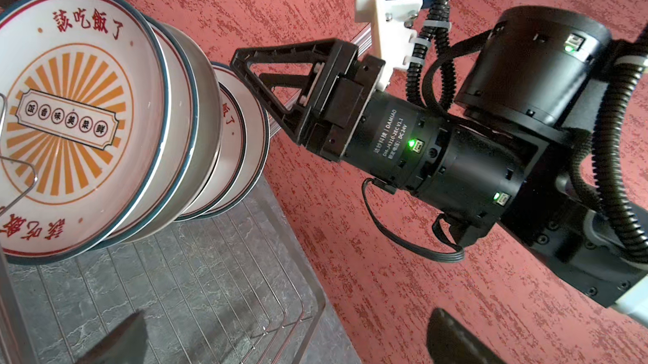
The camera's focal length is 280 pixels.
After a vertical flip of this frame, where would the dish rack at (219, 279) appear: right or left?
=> left
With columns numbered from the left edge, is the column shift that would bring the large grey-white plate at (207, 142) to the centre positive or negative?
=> positive
